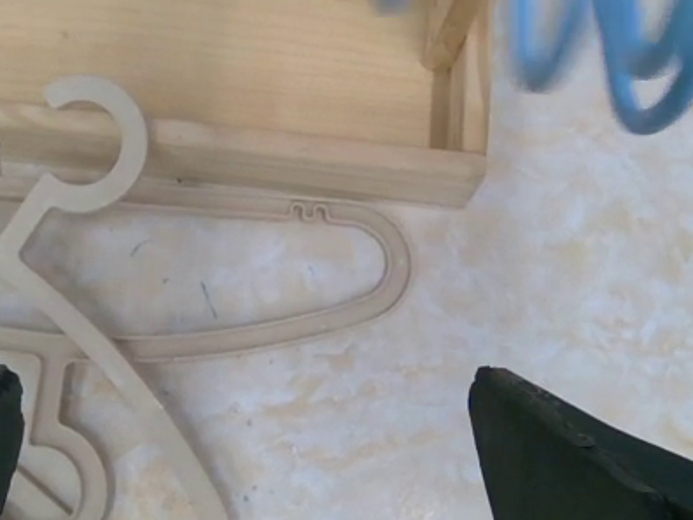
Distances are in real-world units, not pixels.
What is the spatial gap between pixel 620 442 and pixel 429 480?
353mm

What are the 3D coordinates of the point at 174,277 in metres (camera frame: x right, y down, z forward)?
(-0.108, 0.011, 0.462)

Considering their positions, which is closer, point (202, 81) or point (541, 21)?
point (202, 81)

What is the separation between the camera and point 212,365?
1.474ft

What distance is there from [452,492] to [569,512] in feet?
1.161

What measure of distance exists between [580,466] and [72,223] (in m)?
0.419

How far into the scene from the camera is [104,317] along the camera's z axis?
1.478 ft

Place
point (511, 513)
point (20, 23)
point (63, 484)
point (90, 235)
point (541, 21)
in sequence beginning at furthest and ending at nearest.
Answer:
1. point (541, 21)
2. point (20, 23)
3. point (90, 235)
4. point (63, 484)
5. point (511, 513)

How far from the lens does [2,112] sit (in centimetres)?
42.5

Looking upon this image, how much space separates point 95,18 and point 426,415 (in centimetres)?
33.9

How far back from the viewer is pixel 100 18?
0.502 meters

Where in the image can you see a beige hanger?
(123, 358)

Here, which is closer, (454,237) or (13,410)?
(13,410)

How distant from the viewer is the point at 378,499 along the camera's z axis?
0.438 metres

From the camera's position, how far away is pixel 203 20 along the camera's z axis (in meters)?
0.511

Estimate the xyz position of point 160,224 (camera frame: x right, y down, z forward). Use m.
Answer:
(-0.119, -0.022, 0.471)

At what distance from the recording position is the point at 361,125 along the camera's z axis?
50.1 centimetres

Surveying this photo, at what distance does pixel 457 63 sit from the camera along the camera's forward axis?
494mm
